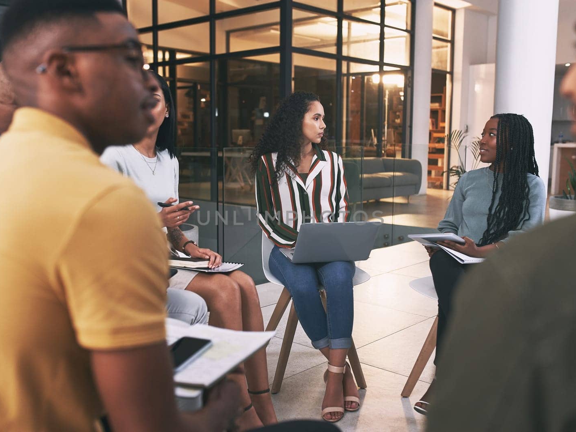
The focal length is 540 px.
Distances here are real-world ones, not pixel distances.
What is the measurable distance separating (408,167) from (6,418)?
5915mm

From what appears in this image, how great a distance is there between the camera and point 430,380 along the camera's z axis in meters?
2.61

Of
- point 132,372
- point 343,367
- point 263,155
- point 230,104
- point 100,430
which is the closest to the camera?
point 132,372

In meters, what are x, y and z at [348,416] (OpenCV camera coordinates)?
(0.26, 0.84, 2.26)

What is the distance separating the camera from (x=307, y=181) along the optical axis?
279 cm

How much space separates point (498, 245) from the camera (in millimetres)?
2319

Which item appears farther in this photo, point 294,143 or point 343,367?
point 294,143

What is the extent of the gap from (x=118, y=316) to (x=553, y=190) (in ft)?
40.3

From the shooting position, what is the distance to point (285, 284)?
2.49 metres

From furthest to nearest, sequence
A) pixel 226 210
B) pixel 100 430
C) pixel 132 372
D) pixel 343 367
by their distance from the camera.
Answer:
pixel 226 210 → pixel 343 367 → pixel 100 430 → pixel 132 372

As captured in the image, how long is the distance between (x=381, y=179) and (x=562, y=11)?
27.0 ft

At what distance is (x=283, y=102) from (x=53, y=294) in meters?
2.58

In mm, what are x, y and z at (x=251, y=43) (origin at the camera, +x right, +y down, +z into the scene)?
(-569, -2667, 8306)

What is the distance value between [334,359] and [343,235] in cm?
54

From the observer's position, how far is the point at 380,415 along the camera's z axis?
7.41 feet

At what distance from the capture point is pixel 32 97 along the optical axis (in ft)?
2.60

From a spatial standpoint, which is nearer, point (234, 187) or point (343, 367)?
point (343, 367)

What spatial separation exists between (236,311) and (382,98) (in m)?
8.61

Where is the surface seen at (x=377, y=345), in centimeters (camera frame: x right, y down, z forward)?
(51, 73, 304)

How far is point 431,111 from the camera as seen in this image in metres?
12.4

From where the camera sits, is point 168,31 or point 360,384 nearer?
point 360,384

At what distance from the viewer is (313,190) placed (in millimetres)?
2797

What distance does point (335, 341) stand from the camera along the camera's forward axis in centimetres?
234
